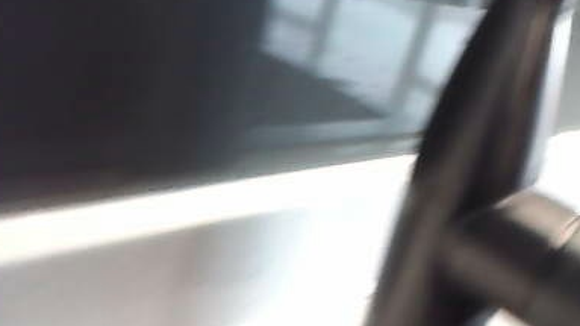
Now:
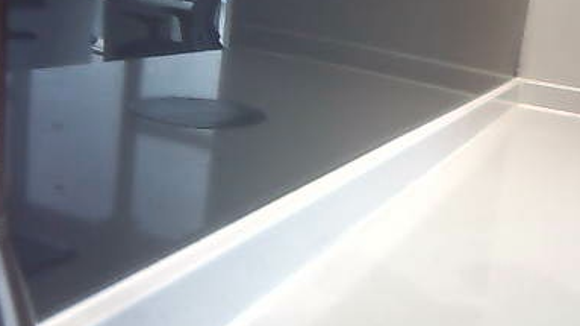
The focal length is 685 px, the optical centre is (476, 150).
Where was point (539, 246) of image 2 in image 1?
out of view
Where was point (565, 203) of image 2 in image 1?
out of view
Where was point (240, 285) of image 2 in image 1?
[561, 188]
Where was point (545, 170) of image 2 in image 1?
out of view
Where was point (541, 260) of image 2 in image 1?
out of view
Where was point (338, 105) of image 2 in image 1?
out of view
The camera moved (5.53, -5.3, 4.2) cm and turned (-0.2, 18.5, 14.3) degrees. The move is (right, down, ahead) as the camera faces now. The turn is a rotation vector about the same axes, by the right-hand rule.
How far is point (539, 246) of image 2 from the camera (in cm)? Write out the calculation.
Same point in image 1: out of view, so can't triangulate
Depth by eye ≈ 61.0 cm
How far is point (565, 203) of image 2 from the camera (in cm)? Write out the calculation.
Same point in image 1: out of view, so can't triangulate
Depth by eye ≈ 75.0 cm
